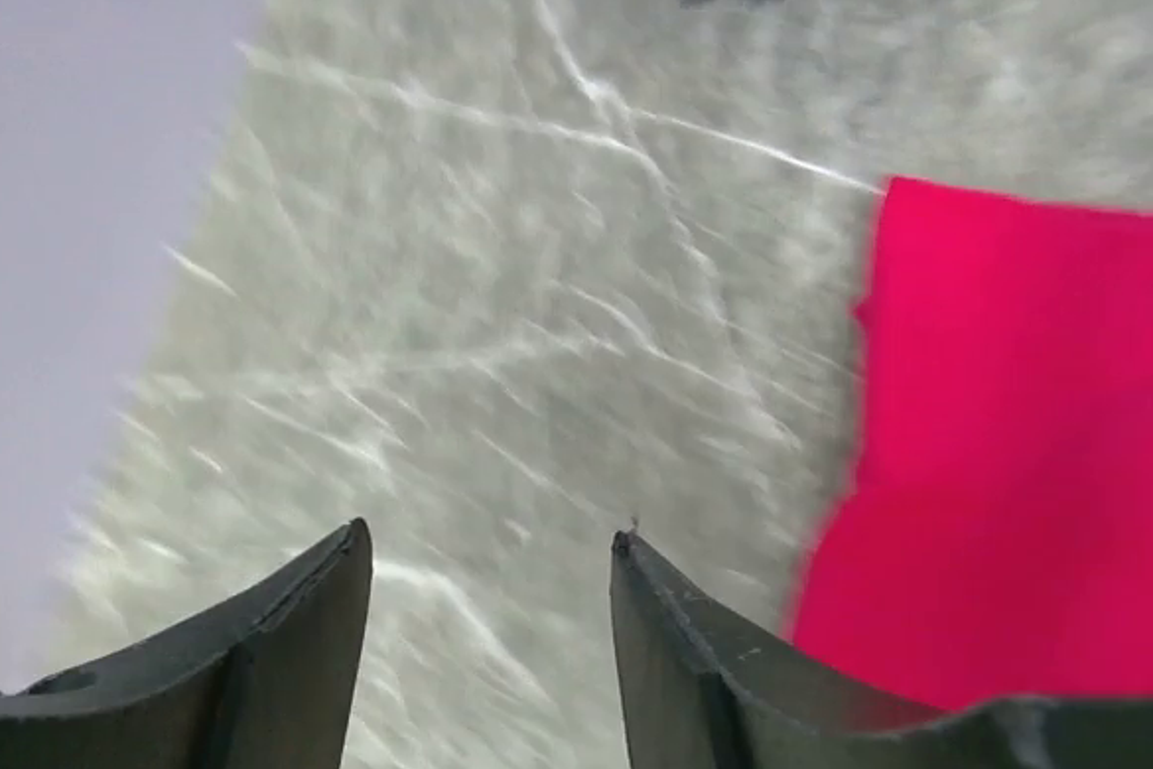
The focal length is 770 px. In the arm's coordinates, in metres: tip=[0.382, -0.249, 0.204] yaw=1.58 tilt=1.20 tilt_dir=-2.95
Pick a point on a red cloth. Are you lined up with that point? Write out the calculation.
Red cloth: at (980, 570)
Where the gripper would land, going straight down: (702, 623)
Offset right in the picture ≈ 0.099 m
Offset up in the picture ≈ 0.012 m
Picture right, in the arm's axes = (cos(yaw), sin(yaw)) = (cos(1.58), sin(1.58)) = (-0.009, 1.000)
Picture up, in the arm's axes = (-sin(yaw), cos(yaw)) = (-1.000, -0.009)
Move = offset right * picture right + offset up * picture up = 0.099 * (-0.009, 1.000) + 0.012 * (-1.000, -0.009) = (-0.013, 0.099) m
Target = tip + move = (0.382, -0.249) + (-0.013, 0.099) = (0.369, -0.150) m
Length of the move = sqrt((-0.013)^2 + 0.099^2) = 0.100 m
Lined up (within 0.02 m)? 0.100 >= 0.02, so no
